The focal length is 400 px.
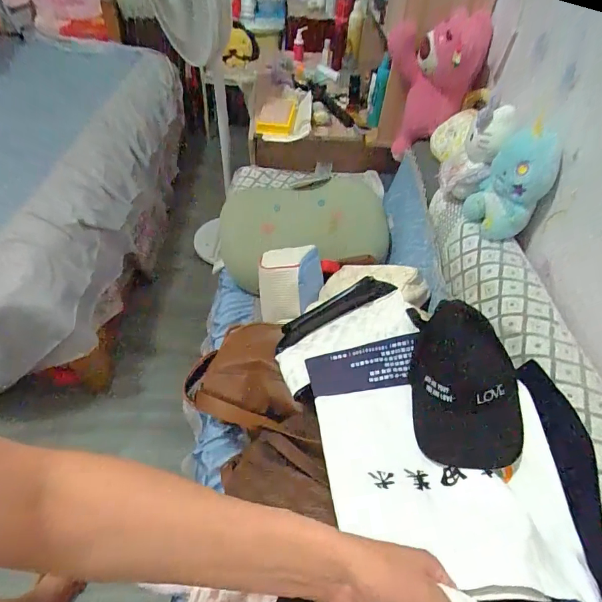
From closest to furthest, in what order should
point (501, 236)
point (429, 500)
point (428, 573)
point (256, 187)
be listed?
point (428, 573) < point (429, 500) < point (501, 236) < point (256, 187)

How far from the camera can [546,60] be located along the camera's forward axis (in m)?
0.790

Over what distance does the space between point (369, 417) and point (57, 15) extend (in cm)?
237.7

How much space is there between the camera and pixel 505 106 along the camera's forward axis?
0.825 metres

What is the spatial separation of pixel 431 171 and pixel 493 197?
29.3 centimetres

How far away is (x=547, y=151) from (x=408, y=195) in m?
0.498

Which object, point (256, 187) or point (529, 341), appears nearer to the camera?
point (529, 341)

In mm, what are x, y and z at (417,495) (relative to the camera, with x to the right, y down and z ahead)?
(152, 254, 523)

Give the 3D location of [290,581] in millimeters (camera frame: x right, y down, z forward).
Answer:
(-7, 200, 286)

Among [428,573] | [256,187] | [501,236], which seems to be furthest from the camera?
[256,187]

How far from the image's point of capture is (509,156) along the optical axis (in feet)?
2.575

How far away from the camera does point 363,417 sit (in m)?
0.620

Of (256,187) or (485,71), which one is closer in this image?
(485,71)

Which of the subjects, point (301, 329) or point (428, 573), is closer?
point (428, 573)

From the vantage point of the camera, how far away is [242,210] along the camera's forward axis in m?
1.249

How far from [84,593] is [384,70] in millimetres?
1583

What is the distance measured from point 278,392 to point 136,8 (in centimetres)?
185.7

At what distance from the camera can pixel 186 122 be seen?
1682 mm

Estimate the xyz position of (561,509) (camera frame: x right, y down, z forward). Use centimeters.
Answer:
(34.2, 27.4, 52.7)

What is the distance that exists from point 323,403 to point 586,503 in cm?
36.8

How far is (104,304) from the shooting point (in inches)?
51.56

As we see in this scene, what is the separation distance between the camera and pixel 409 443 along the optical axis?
585 mm

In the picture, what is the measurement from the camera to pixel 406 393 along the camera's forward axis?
2.137 feet
